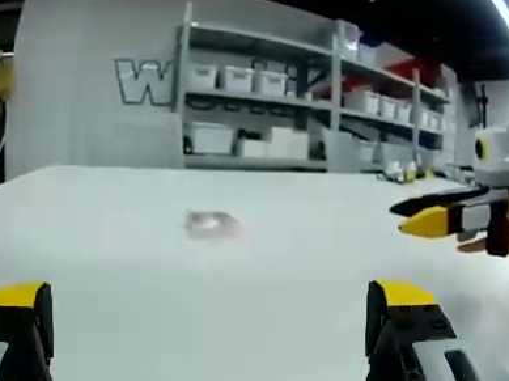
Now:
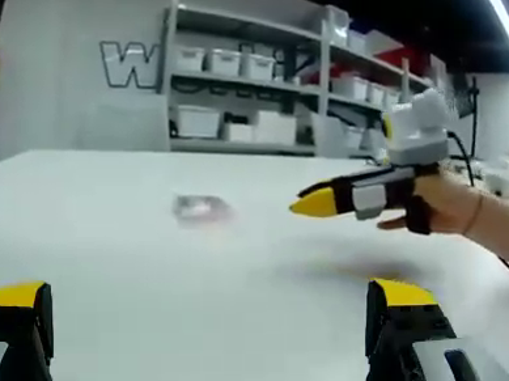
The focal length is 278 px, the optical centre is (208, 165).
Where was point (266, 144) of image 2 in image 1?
[279, 160]
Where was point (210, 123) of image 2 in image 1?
[223, 140]
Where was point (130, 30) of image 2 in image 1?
[144, 48]
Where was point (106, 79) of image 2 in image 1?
[121, 95]
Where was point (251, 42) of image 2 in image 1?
[264, 59]
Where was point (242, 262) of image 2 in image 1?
[250, 273]
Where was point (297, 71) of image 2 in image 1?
[309, 86]
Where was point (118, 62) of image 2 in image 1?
[132, 79]
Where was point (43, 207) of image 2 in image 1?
[64, 221]
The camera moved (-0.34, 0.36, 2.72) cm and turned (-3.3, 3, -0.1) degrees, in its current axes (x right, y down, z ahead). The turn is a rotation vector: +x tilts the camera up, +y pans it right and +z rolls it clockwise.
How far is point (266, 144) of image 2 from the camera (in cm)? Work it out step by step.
Match in image 1: (279, 160)
Lens distortion: small
Without the rotation = (279, 160) rotated by (3.3, -3, 0.1) degrees = (264, 144)
Shift in x = 264 - 266 = -2 px, too small to triangulate
Estimated depth ≈ 253.7 cm
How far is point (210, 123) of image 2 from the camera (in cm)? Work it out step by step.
Match in image 1: (223, 140)
Lens distortion: small
Without the rotation = (223, 140) rotated by (3.3, -3, 0.1) degrees = (209, 124)
Shift in x = 209 - 210 = -1 px, too small to triangulate
Estimated depth ≈ 253.9 cm
